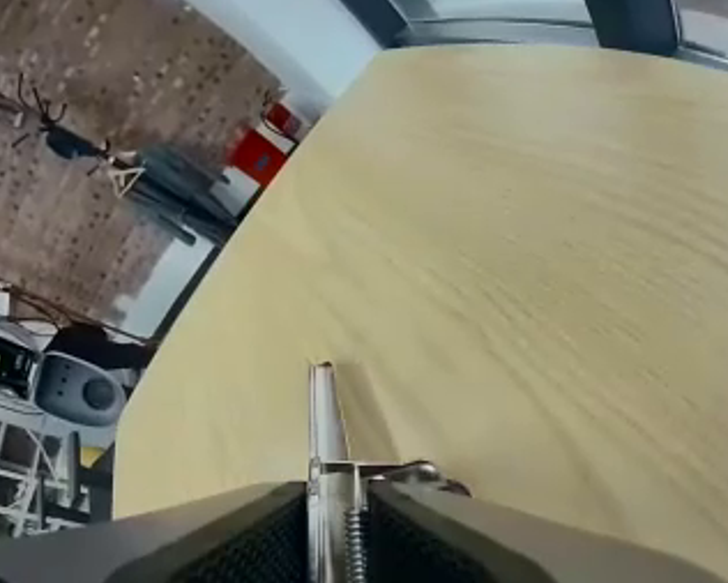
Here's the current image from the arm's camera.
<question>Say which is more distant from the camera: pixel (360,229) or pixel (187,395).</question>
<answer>pixel (187,395)</answer>
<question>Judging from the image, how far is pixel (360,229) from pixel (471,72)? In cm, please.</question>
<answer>13.7</answer>
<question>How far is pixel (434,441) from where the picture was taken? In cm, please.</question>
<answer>12.9</answer>
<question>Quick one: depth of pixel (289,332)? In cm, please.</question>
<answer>22.8</answer>
